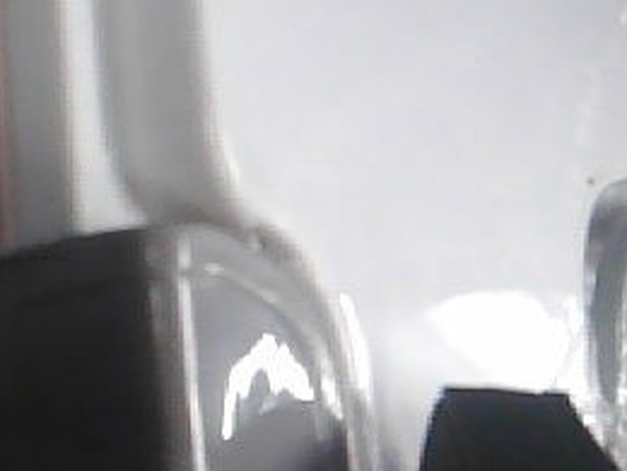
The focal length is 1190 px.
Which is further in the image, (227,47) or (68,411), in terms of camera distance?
(227,47)

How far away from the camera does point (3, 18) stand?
0.117 m

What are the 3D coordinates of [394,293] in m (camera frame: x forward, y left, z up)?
(0.135, -0.009, -0.006)

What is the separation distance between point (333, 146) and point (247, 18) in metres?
0.018

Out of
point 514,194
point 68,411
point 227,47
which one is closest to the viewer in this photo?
point 68,411

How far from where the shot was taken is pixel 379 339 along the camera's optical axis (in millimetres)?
129

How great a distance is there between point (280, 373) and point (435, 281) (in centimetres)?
3.8

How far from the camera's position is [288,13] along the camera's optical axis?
0.429 ft

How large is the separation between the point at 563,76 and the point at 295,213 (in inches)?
3.00

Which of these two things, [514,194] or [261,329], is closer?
[261,329]

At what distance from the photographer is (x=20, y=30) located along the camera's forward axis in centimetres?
11.7

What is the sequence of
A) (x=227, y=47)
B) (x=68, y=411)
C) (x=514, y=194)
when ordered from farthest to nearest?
1. (x=514, y=194)
2. (x=227, y=47)
3. (x=68, y=411)

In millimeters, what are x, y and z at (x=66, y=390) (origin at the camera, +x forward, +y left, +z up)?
(98, 21, -13)

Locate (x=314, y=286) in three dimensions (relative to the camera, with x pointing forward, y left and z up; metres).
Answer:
(0.122, 0.000, -0.005)

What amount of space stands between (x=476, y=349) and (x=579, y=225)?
0.039 metres

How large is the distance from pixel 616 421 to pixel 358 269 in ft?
0.214

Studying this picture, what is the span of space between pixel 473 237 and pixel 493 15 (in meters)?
0.037

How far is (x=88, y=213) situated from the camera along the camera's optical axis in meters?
0.113

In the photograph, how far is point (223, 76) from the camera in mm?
119

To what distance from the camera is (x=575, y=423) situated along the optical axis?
0.108 metres

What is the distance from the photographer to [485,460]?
0.330 feet

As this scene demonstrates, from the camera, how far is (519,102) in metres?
0.173
